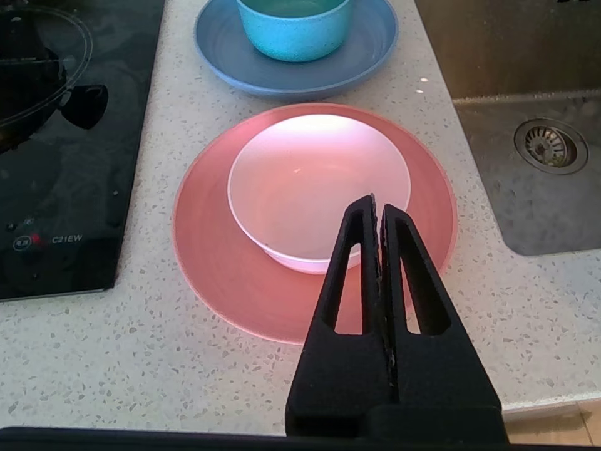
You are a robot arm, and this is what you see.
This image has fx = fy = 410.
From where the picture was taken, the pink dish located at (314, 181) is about 29 centimetres away.
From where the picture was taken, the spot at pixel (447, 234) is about 26 centimetres away.
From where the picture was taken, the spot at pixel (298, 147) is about 28 centimetres away.
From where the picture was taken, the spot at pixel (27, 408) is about 24 centimetres away.
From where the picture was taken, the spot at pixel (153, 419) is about 23 centimetres away.
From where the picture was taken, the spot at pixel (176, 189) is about 31 centimetres away.
